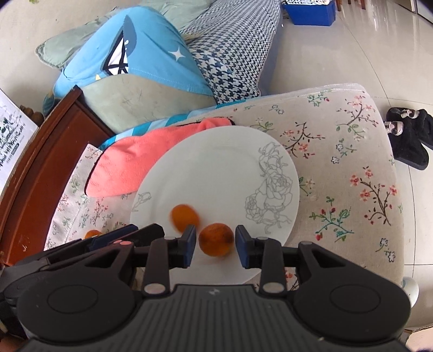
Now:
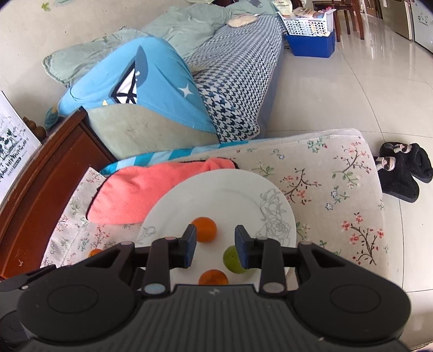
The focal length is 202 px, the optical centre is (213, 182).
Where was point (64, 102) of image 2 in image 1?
[58, 85]
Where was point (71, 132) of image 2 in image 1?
[67, 111]
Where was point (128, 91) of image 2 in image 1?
[119, 62]
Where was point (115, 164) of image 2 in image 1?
[113, 138]
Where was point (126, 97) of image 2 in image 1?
[117, 68]
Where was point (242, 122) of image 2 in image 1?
[241, 85]
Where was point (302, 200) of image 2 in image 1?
[305, 154]
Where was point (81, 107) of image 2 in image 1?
[75, 86]
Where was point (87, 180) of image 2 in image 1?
[86, 156]
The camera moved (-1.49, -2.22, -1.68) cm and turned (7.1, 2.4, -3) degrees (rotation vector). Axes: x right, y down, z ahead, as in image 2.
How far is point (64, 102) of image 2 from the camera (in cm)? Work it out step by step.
In image 1: (58, 85)
Lens distortion: too large to triangulate
Estimated depth ~ 41.7 cm
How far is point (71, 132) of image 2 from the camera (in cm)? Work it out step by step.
In image 1: (67, 111)
Lens distortion: too large to triangulate
Estimated depth ~ 39.9 cm
